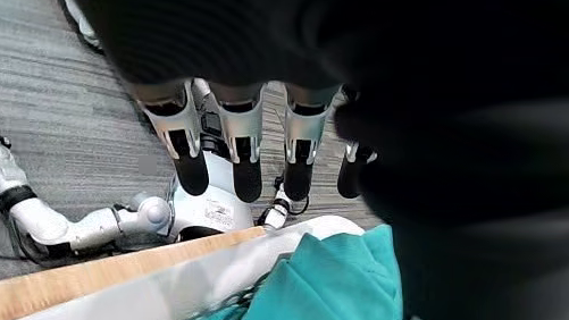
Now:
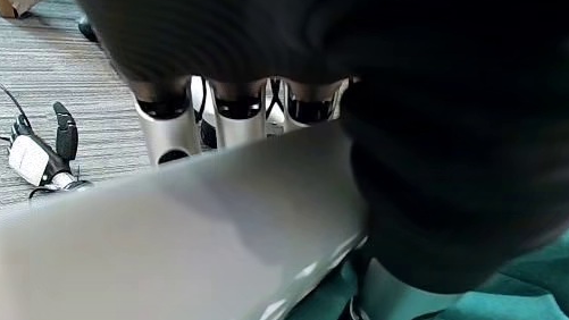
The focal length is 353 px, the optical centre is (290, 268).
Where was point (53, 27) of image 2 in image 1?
out of view
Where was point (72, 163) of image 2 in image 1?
out of view
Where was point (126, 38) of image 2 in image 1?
on the gripper
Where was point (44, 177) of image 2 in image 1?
out of view
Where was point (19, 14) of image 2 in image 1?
out of view
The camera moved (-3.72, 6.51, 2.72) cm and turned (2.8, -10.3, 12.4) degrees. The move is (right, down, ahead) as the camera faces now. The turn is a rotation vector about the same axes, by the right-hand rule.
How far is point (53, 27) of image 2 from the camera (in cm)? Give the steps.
Match in image 1: out of view, so can't triangulate
Depth ≈ 98.3 cm
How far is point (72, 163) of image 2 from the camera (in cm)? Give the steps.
Match in image 1: out of view, so can't triangulate
Depth ≈ 75.1 cm
